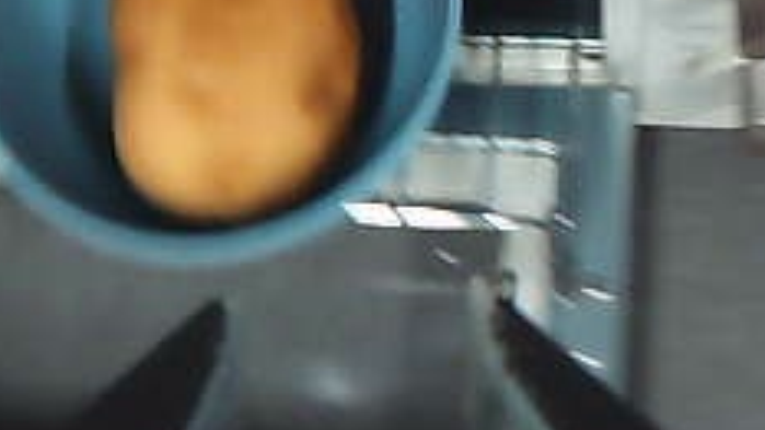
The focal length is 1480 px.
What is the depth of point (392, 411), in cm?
44.2
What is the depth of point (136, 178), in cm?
34.8
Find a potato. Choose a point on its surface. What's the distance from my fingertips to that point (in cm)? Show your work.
Where the fingertips would meet: pixel (369, 333), depth ~ 13.4 cm
Potato: pixel (238, 37), depth ~ 33.9 cm
Forward = object depth - fingertip depth = 33.9 - 13.4 = 20.5 cm
Right of the fingertips ~ -3.0 cm
Down from the fingertips ~ -2.8 cm
Total distance = sqrt(forward**2 + right**2 + down**2) = sqrt(20.5**2 + (-3.0)**2 + (-2.8)**2) = 20.9 cm
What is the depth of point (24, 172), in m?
0.342
